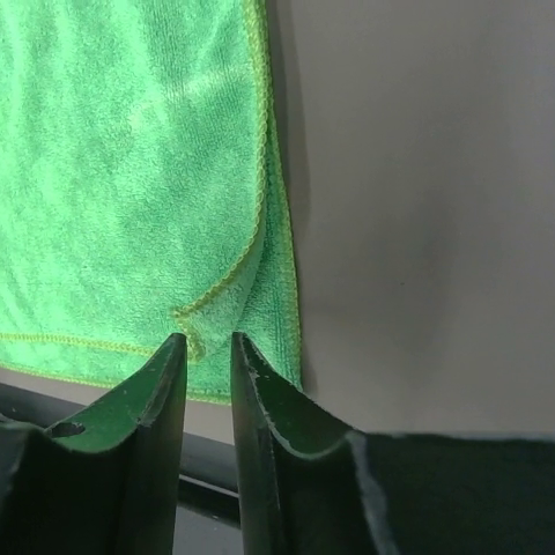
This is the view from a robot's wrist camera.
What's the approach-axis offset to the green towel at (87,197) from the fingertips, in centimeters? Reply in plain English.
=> The remaining forward travel before the fingers are even with the green towel at (87,197) is 8.4 centimeters.
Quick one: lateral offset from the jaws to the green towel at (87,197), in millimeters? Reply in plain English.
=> The horizontal offset in the image from the tool tip to the green towel at (87,197) is 57 millimeters to the left.
